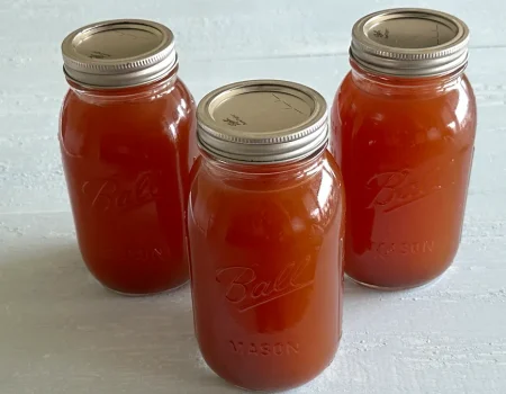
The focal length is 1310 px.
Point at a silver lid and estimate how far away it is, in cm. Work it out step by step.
Position in the image: (262, 122)
Opposite edges: (198, 124), (326, 119)
Apparent size = sqrt((326 - 198)^2 + (124 - 119)^2) = 128 px
True size: about 7.4 cm
Distance = focal length * true size / apparent size = 1310 * 7.4 / 128 = 75.7 cm
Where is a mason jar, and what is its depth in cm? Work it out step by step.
Position in the image: (404, 144)
Opposite edges: (397, 288), (410, 9)
Apparent size = sqrt((410 - 397)^2 + (288 - 9)^2) = 279 px
True size: about 18.0 cm
Distance = focal length * true size / apparent size = 1310 * 18.0 / 279 = 84.5 cm
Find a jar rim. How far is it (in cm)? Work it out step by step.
Position in the image: (409, 43)
Opposite edges: (352, 42), (468, 43)
Apparent size = sqrt((468 - 352)^2 + (43 - 42)^2) = 116 px
True size: about 7.3 cm
Distance = focal length * true size / apparent size = 1310 * 7.3 / 116 = 82.4 cm
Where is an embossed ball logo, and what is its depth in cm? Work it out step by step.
Position in the image: (263, 287)
Opposite edges: (225, 289), (313, 276)
Apparent size = sqrt((313 - 225)^2 + (289 - 276)^2) = 89 px
True size: about 5.2 cm
Distance = focal length * true size / apparent size = 1310 * 5.2 / 89 = 76.5 cm
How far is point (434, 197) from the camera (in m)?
0.854
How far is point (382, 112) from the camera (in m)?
0.828
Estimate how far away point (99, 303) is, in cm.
89.6
